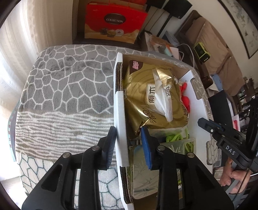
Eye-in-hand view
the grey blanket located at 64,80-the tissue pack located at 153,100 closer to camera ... tissue pack
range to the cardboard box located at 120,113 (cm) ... 11.7
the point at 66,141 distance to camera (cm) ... 13.8
